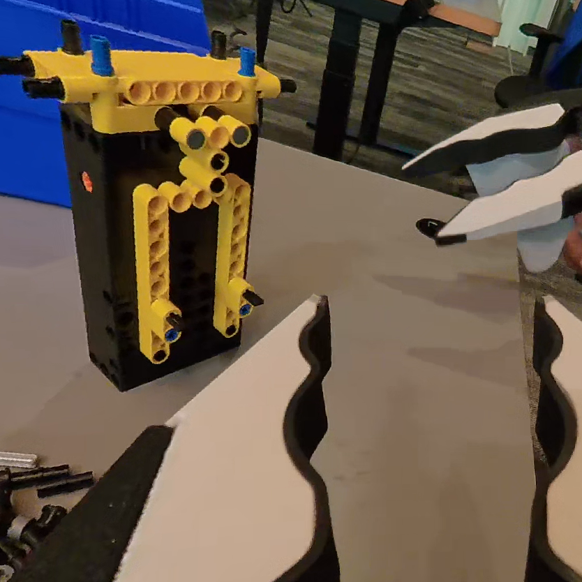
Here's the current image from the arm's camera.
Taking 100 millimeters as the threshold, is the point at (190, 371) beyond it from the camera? yes
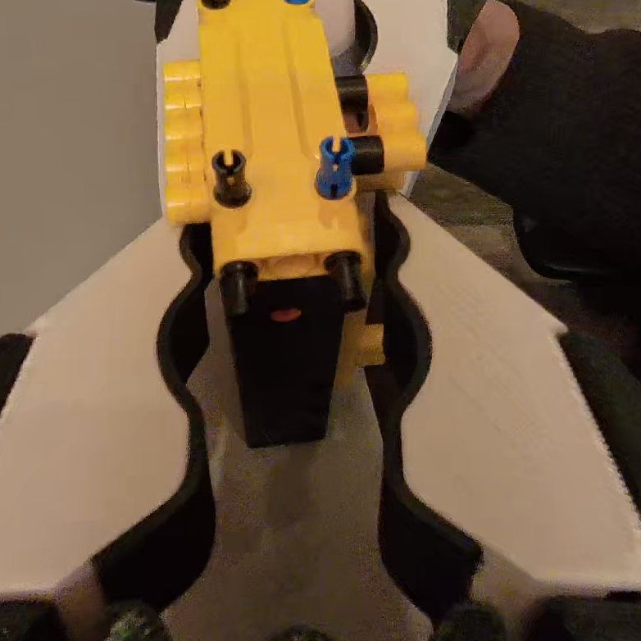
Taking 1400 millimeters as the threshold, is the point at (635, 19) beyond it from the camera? yes
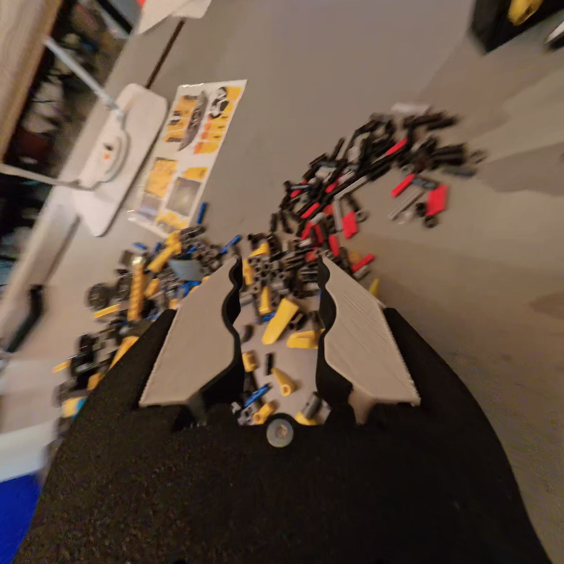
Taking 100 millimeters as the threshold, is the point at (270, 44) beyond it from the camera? yes
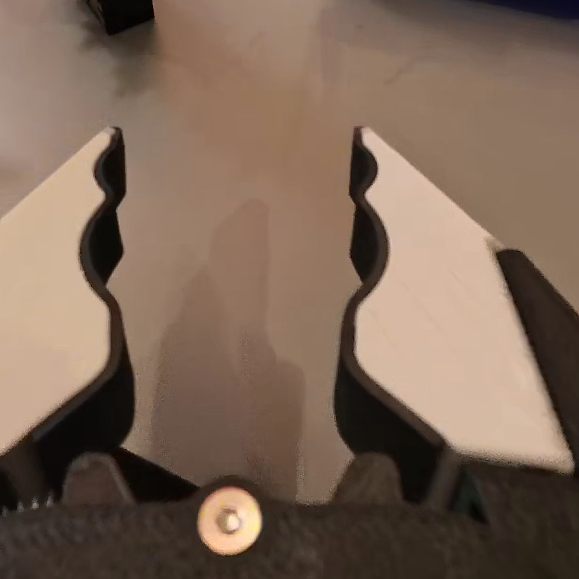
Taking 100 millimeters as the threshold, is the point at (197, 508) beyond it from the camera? no
